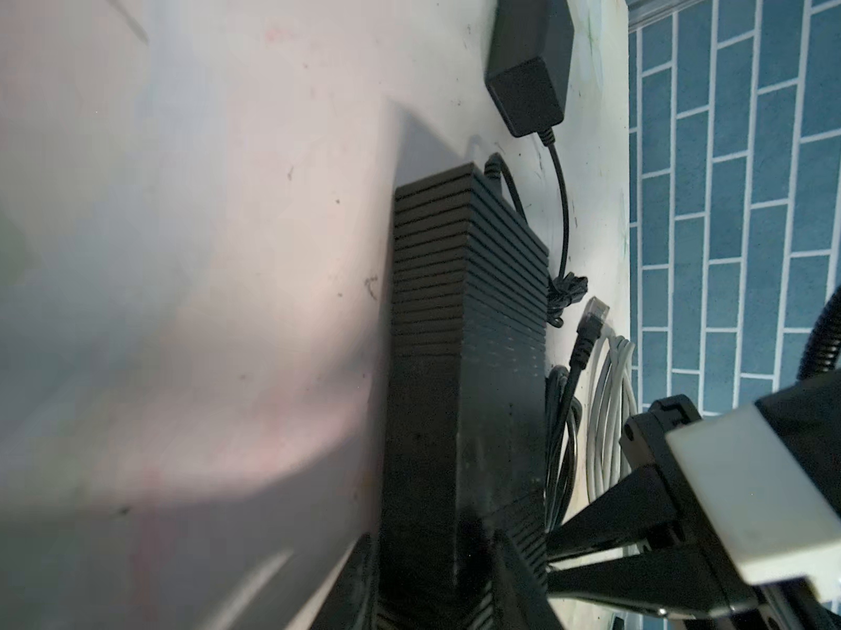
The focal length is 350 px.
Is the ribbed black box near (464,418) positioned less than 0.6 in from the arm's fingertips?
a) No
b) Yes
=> a
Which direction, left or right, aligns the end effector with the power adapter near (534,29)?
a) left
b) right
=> b
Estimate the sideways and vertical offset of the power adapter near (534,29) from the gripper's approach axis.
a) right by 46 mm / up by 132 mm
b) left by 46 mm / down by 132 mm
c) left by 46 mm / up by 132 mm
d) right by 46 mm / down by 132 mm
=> a
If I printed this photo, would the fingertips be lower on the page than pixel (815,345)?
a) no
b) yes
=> b
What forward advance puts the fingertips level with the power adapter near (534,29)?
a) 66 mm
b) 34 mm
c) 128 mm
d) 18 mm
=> c
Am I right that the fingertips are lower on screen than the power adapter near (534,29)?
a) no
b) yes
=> b
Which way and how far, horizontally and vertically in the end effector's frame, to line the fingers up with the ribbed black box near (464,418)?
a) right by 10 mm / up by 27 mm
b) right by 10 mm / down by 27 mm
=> a
